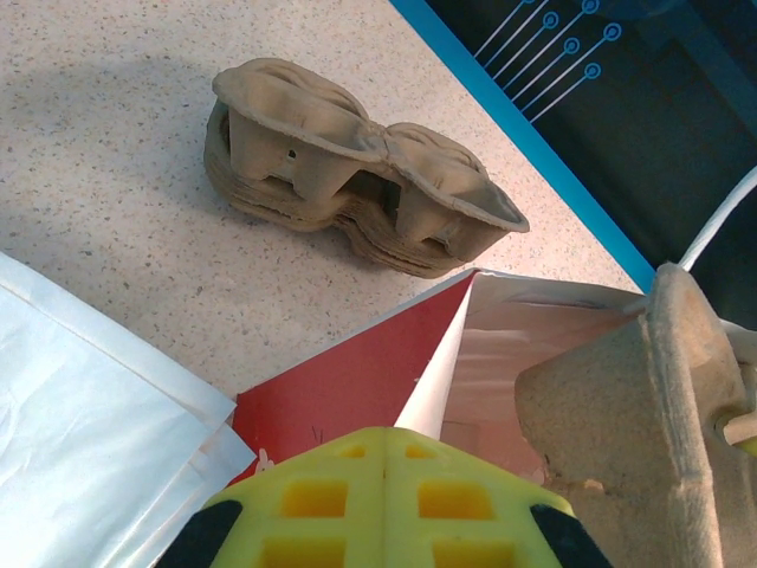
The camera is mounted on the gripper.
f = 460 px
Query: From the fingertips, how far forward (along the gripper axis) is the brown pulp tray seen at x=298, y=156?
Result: 196 mm forward.
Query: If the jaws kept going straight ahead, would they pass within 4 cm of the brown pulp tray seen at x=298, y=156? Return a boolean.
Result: False
